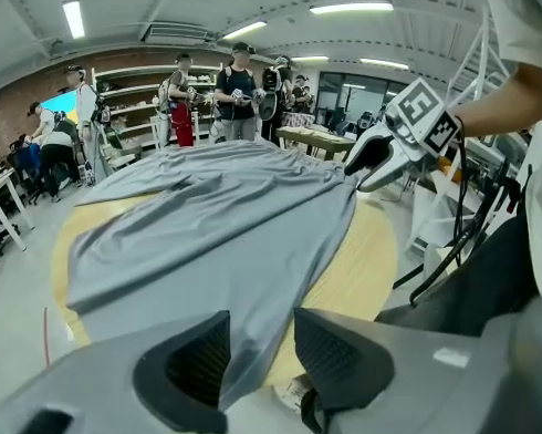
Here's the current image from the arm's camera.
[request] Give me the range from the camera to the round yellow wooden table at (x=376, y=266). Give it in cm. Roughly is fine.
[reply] 17 cm
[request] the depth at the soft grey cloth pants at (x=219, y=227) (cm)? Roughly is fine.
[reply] 19 cm
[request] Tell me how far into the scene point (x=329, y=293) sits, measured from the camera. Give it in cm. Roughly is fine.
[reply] 14 cm
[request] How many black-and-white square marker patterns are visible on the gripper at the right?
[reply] Two black-and-white square patterns are visible on it.
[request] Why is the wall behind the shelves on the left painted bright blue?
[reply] That wall isn't bright blue; it is reddish-brown brick.
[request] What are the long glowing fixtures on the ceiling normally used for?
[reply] Lighting the room
